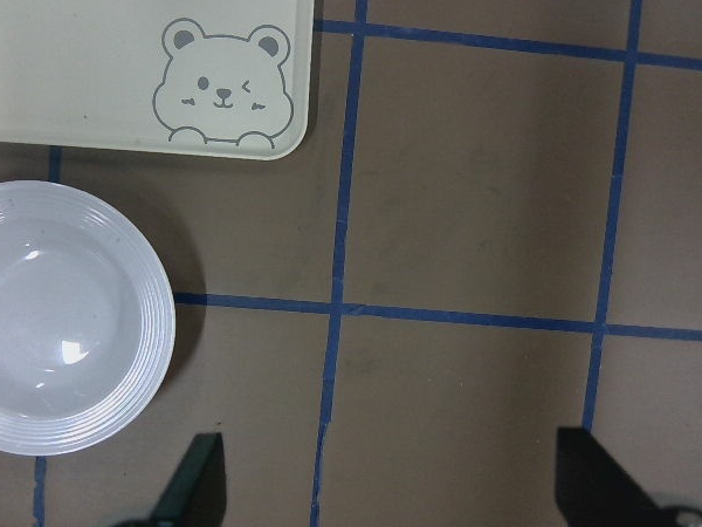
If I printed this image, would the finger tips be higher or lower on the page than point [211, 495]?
higher
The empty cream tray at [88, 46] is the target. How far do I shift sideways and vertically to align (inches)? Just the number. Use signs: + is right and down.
-8.9, -7.4
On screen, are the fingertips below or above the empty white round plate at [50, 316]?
below
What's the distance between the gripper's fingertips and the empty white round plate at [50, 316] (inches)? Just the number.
15.7
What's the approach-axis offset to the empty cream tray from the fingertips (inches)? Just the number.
12.1
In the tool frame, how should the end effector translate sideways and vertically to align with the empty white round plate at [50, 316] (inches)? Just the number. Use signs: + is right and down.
-10.4, 1.4
